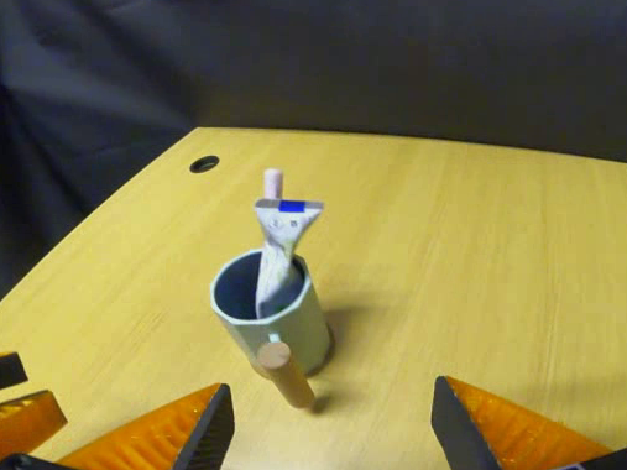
Q: Which object lies further away from the lens, the point at (177,69) or the point at (302,52)?
A: The point at (177,69).
Q: How far off is the point at (416,333) from whoever took this picture in millimeters?
A: 360mm.
Q: From this vantage point, how far off is the point at (443,312) in millimeters?
A: 370mm.
Q: How far back from the lens is the point at (383,93) in millimeters?
A: 580mm.
Q: Next: the point at (198,193) or the point at (102,465), which is closer to the camera?
A: The point at (102,465).
Q: Estimate, in the real 3D scene, the distance from the point at (383,93) to the point at (102,465). [millimeters]
A: 619mm.
Q: How far is the point at (443,312) from the point at (177,69) in millimeters?
A: 649mm.
